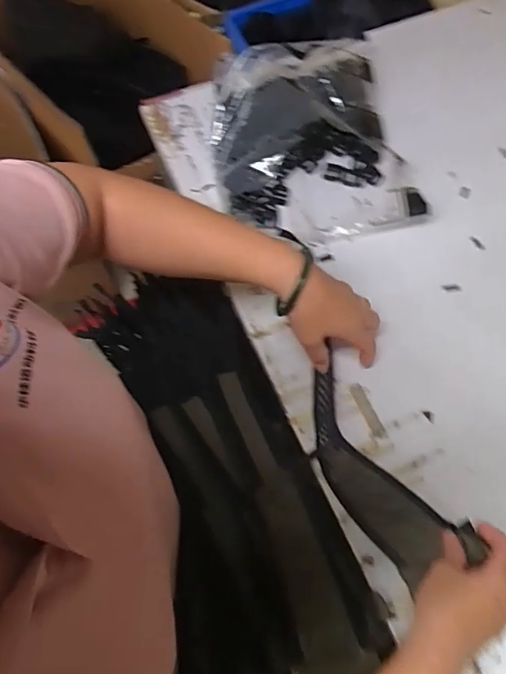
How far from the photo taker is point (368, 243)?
64.5 centimetres

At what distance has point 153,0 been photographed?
1.106m

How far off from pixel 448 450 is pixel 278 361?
0.698 feet

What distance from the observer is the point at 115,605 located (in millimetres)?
290

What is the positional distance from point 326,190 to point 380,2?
683mm

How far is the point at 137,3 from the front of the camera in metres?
1.139

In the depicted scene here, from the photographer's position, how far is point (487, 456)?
540 mm

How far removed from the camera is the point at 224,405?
51.2cm

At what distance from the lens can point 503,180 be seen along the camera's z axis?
0.694 meters

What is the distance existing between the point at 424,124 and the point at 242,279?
455mm

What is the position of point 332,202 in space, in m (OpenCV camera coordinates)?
(0.111, -0.187, 0.677)

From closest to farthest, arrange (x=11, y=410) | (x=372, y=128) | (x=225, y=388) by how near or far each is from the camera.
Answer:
(x=11, y=410)
(x=225, y=388)
(x=372, y=128)

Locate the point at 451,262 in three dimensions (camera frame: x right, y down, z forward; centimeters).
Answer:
(25.7, -9.6, 63.2)

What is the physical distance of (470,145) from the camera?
71.1 centimetres

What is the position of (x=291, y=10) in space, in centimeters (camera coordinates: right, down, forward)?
(8.7, -74.5, 111.1)

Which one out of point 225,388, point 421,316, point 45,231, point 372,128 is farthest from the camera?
point 372,128

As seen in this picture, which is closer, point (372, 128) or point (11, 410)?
point (11, 410)

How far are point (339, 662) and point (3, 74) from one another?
1.229 meters

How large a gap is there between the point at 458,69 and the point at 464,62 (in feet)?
0.054

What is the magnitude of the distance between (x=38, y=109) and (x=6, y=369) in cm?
103.5

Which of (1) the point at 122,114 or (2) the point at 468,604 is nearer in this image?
(2) the point at 468,604

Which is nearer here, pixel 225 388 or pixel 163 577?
pixel 163 577

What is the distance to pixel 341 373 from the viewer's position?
1.881 feet
